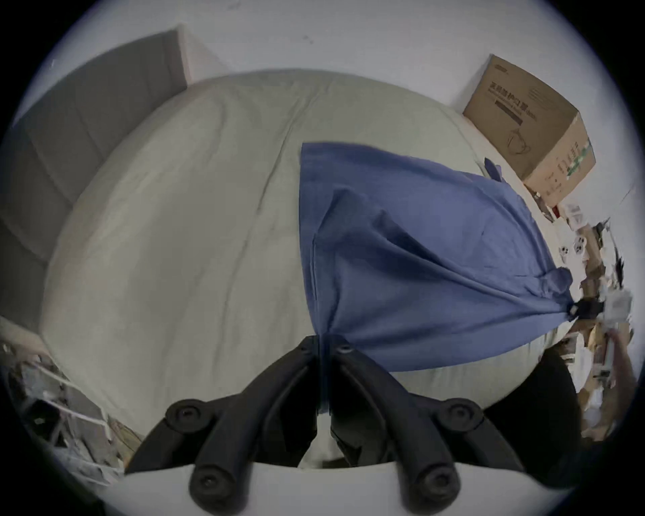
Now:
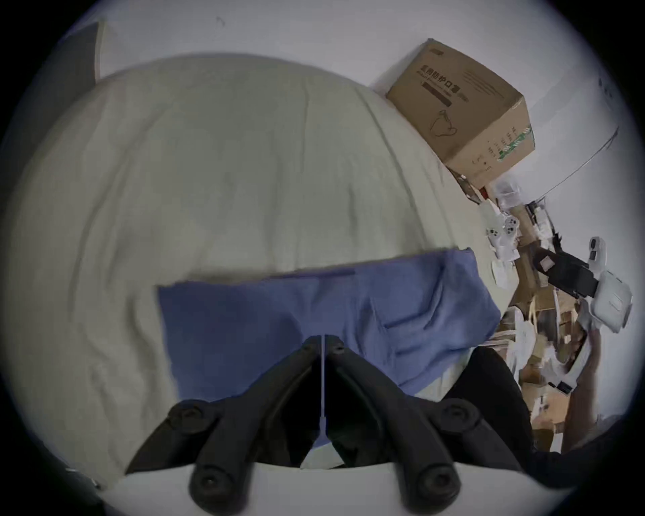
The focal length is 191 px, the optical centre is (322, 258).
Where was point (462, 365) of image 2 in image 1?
[538, 353]
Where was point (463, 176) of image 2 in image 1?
[538, 194]
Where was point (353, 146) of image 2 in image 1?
[460, 164]
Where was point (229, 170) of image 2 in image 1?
[395, 171]
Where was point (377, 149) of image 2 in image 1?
[475, 167]
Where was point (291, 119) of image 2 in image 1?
[416, 139]
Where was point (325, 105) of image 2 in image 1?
[430, 128]
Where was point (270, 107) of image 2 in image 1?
[397, 127]
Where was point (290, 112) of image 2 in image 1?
[412, 133]
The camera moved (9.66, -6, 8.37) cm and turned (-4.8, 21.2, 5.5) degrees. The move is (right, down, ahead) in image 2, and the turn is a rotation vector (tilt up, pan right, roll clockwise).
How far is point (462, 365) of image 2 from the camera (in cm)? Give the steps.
Same point in image 1: (538, 353)
Lens distortion: too large to triangulate
Depth by eye ~ 23.7 cm
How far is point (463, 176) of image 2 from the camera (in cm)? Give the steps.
Same point in image 1: (538, 194)
Lens distortion: too large to triangulate
Depth by eye ~ 69.7 cm
